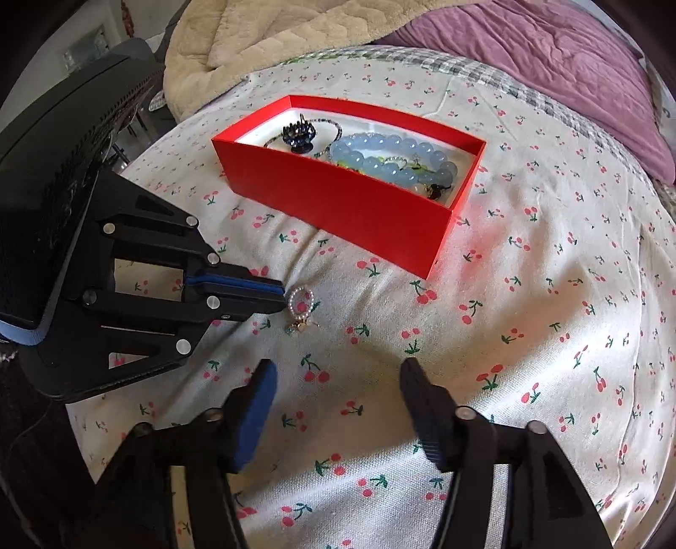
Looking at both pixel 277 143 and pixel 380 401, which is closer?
pixel 380 401

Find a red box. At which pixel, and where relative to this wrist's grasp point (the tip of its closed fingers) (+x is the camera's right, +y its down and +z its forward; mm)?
(338, 210), offset (-2, -86, 15)

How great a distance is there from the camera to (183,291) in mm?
114

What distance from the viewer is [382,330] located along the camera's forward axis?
134mm

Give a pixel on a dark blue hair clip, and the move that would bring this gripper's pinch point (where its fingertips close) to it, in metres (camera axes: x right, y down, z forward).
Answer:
[300, 135], offset (-0.028, -0.149, 0.026)

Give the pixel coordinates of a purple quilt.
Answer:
(549, 55)

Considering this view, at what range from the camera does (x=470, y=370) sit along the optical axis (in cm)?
10.9

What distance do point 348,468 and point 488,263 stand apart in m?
0.140

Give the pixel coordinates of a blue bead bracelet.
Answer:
[392,158]

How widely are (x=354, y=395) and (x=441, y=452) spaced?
5.9cm

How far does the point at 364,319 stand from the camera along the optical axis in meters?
0.139

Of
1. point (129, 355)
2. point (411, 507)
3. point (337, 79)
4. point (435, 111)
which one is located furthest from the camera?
point (337, 79)

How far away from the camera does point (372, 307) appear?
0.141 metres

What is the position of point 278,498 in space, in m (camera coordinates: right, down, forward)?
(-0.026, 0.087, 0.085)

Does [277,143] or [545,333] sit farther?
[277,143]

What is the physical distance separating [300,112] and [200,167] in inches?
4.88

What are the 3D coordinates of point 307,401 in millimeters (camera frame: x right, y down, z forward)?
(-15, 52, 121)

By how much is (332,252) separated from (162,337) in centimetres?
10.8

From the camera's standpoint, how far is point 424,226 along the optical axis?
0.116 meters

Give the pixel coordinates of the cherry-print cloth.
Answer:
(527, 338)

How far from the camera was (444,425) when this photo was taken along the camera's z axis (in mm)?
72

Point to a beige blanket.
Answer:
[275,38]

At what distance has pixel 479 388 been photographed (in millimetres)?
95
